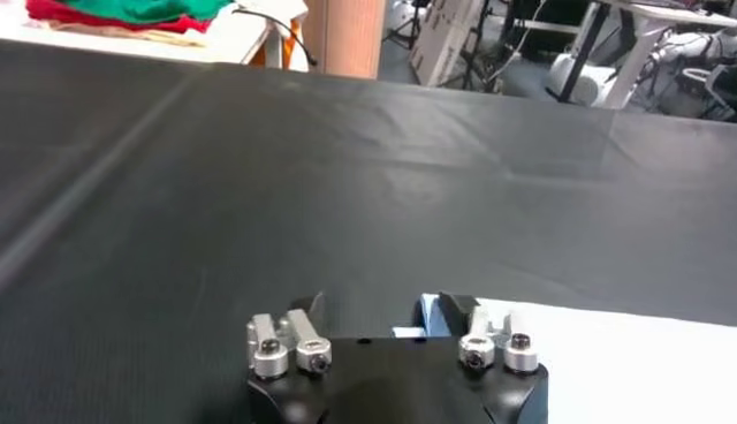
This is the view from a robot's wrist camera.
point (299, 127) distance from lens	392 millimetres
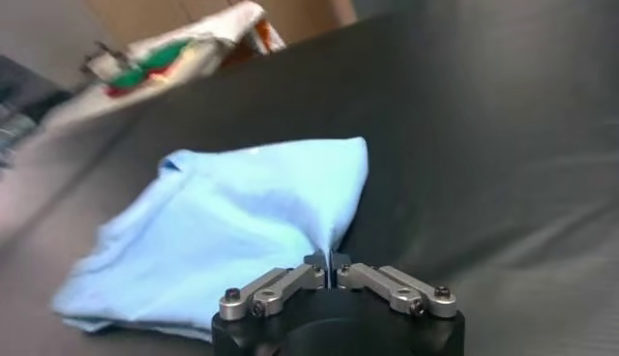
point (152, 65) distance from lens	844 millimetres
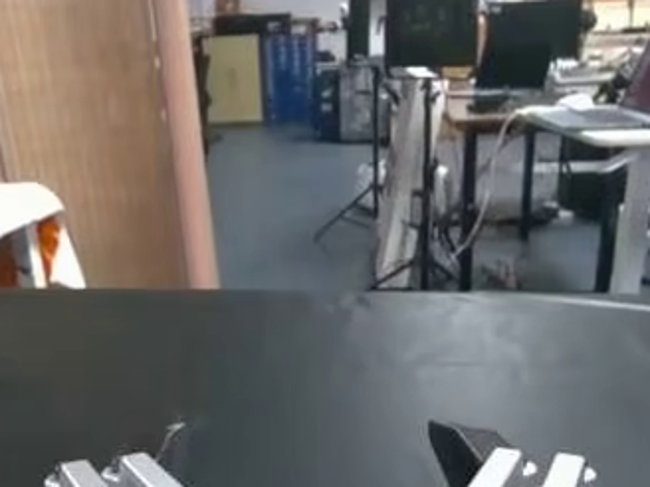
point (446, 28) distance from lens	2111 millimetres
